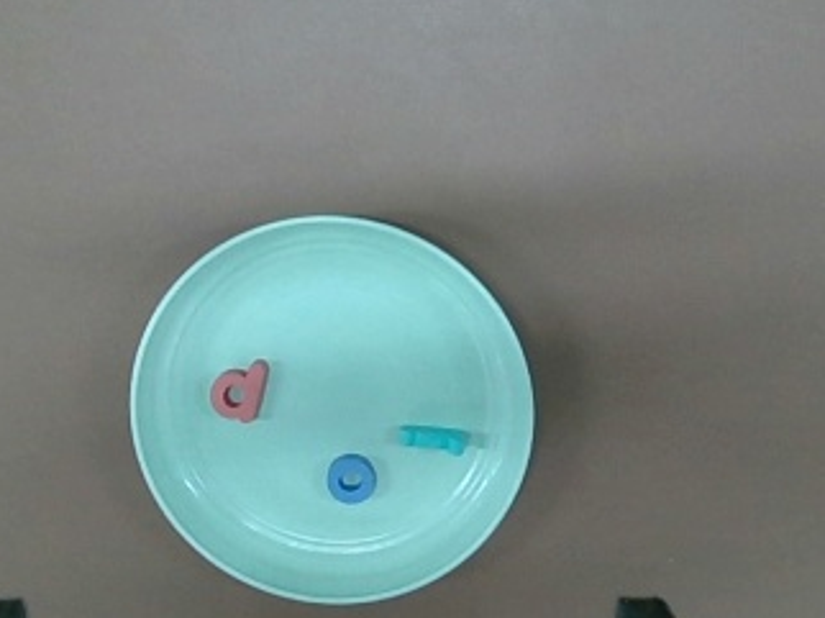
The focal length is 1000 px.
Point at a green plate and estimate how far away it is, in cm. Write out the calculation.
Location: (383, 337)
Edge pixels: (131, 409), (531, 409)
Apparent span = 531 - 131 = 400 px
True span ≈ 19.6 cm
Distance from the camera = focal length * true span / apparent span = 1000 * 19.6 / 400 = 49.0 cm
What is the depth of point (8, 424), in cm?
52.1
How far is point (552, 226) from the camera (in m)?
0.489
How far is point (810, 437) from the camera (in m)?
0.497
